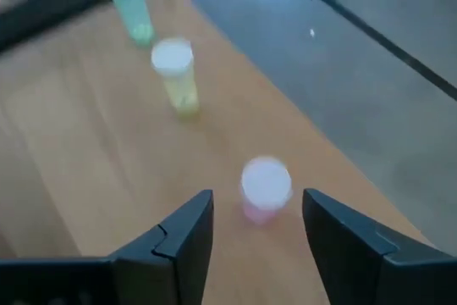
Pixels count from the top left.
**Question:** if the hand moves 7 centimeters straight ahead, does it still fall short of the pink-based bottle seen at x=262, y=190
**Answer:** No

